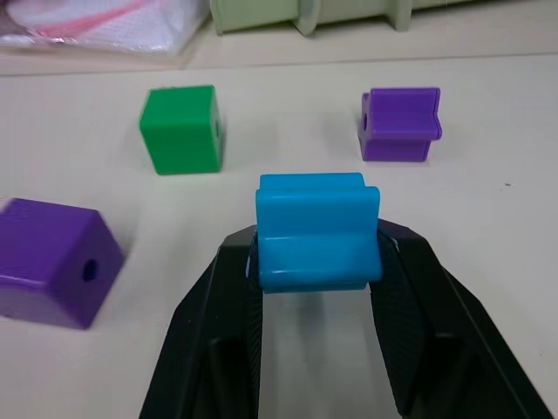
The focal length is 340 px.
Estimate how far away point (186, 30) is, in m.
0.270
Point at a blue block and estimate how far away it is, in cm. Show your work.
Pixel: (319, 230)
Endpoints: (257, 234), (376, 229)
Size in the image = √((376 - 257)² + (234 - 229)²) = 119 px
True size ≈ 3.0 cm
Depth = focal length × true size / size in the image = 340 × 3.0 / 119 = 8.6 cm
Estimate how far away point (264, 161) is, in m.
0.175
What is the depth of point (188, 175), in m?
0.168
